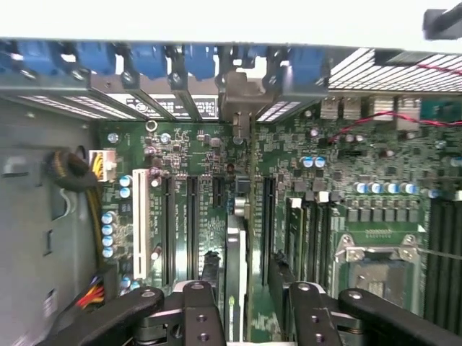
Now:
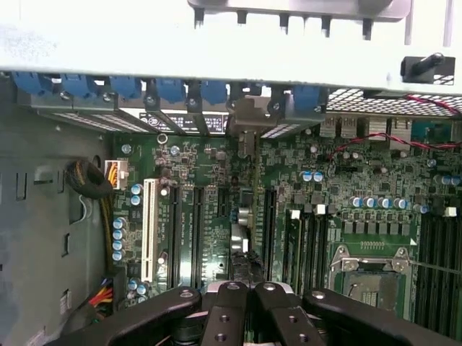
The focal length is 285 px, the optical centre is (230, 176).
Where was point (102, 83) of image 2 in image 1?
[73, 59]
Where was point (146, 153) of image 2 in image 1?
[134, 142]
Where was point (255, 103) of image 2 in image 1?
[248, 77]
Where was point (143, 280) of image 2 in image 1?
[136, 277]
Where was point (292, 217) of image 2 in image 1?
[293, 206]
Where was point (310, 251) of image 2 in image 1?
[313, 242]
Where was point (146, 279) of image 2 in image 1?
[140, 276]
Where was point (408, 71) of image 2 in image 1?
[431, 25]
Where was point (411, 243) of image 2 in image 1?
[420, 230]
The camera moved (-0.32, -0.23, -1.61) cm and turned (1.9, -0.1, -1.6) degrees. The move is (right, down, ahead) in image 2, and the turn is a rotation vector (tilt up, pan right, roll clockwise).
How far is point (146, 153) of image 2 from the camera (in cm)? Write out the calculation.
Match in image 1: (134, 142)
Lens distortion: small
With the camera's turn undone = (134, 142) rotated by (-1.9, 0.1, 1.6) degrees = (136, 149)
Shift in x = 136 - 146 = -10 px
Pixels from centre = 136 - 230 = -94 px
Depth = (focal length * move right - pixels from centre * move ahead) / shift = (285 * (-0.32) - (-94) * (-1.61)) / (-10) = (-91.2 - 151.34) / (-10) = -242.54 / (-10) = 24.3 cm
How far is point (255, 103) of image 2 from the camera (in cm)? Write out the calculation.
Match in image 1: (248, 77)
Lens distortion: small
With the camera's turn undone = (248, 77) rotated by (-1.9, 0.1, 1.6) degrees = (251, 88)
Shift in y = 88 - 103 = -15 px
Pixels from centre = 88 - 176 = -88 px
Depth = (focal length * move down - pixels from centre * move ahead) / shift = (285 * (-0.23) - (-88) * (-1.61)) / (-15) = (-65.55 - 141.68) / (-15) = -207.23 / (-15) = 13.8 cm
